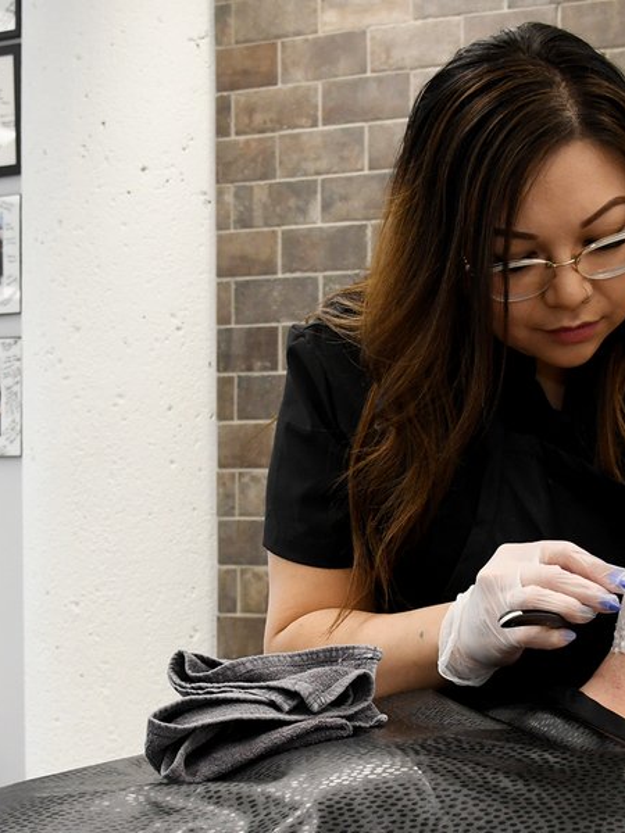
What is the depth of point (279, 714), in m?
1.07
